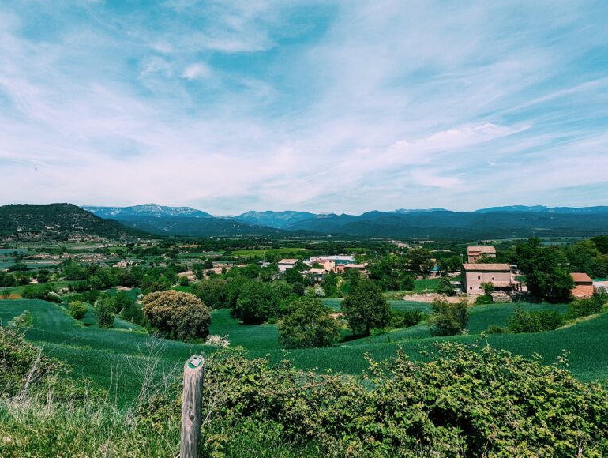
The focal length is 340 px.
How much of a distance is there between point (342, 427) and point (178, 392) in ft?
11.5

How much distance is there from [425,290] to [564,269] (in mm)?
22825

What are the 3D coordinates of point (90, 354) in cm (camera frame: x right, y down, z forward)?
(-1506, 878, 2312)

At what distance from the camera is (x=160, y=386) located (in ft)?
30.1

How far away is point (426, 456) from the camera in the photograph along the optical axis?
19.6 feet

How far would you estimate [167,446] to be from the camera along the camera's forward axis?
405cm

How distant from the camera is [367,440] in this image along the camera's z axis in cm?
630

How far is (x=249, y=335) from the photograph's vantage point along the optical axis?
1672 inches

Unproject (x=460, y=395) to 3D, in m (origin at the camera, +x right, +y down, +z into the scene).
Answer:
(2.85, 3.05, 6.64)

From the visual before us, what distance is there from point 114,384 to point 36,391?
10.7 metres

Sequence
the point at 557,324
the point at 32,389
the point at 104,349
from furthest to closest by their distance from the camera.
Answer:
the point at 557,324 → the point at 104,349 → the point at 32,389

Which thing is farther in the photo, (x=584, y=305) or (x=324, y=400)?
(x=584, y=305)

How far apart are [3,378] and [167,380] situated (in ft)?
15.7

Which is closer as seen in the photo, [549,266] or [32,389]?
[32,389]

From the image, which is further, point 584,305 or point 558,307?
point 558,307

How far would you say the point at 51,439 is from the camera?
3.68 m

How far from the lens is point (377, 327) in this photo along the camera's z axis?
41934 millimetres

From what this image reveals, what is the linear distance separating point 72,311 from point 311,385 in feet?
174

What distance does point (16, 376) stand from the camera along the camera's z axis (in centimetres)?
933

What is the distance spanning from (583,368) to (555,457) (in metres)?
19.3

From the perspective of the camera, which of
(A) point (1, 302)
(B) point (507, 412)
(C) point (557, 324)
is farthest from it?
(A) point (1, 302)

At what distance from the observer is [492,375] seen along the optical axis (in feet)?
24.5

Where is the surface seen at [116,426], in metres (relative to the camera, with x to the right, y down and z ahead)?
(-2.55, 2.67, 4.54)
